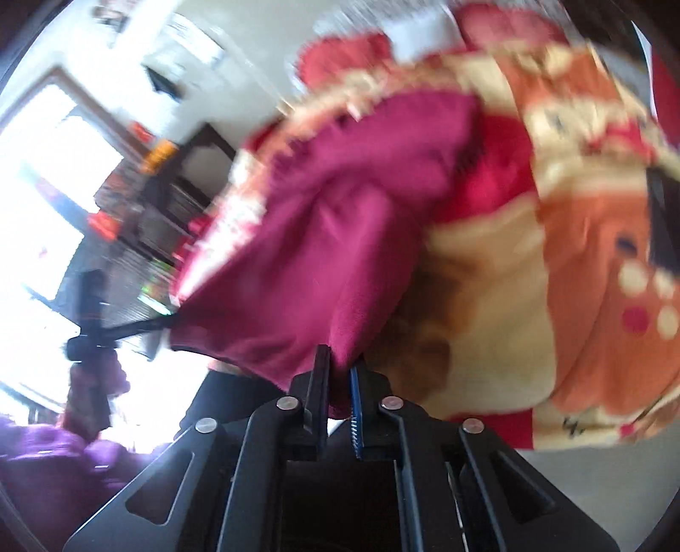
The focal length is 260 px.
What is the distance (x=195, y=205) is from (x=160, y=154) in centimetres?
103.2

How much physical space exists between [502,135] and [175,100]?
2.178 m

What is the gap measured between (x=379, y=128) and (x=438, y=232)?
0.237m

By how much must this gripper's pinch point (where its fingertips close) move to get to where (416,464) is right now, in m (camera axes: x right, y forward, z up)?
(0.017, -0.078, -0.007)

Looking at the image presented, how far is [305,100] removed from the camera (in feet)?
2.070

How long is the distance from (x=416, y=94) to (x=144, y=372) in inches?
100.92

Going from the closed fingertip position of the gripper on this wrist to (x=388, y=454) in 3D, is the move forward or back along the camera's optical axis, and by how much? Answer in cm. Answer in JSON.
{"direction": "back", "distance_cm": 6.6}

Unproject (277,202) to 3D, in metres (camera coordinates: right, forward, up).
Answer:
(-0.111, 0.436, 0.146)

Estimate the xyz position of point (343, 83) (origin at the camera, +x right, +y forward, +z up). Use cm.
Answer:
(0.6, 56.4, 55.7)

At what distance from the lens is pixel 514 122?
25.7 cm

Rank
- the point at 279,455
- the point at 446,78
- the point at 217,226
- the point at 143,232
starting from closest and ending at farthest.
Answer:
1. the point at 279,455
2. the point at 446,78
3. the point at 217,226
4. the point at 143,232

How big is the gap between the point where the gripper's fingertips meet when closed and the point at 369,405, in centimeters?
5.2

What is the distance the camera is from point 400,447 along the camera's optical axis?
6.2cm

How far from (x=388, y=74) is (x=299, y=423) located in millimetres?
769

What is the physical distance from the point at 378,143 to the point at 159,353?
224.6 centimetres

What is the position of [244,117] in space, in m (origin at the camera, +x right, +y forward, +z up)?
(-0.693, 1.501, 1.199)

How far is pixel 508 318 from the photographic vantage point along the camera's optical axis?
0.164 meters

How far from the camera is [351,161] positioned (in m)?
0.364

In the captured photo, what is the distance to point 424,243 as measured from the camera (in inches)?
9.53

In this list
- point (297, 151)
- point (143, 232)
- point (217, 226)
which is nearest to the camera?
point (297, 151)

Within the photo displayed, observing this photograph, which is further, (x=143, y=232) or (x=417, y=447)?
(x=143, y=232)

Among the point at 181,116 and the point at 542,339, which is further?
the point at 181,116

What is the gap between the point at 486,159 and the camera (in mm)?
245

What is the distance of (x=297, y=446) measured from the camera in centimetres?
6.3

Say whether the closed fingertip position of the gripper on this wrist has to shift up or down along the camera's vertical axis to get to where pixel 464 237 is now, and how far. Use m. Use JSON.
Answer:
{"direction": "up", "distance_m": 0.080}

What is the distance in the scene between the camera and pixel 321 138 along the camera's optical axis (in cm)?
47.1
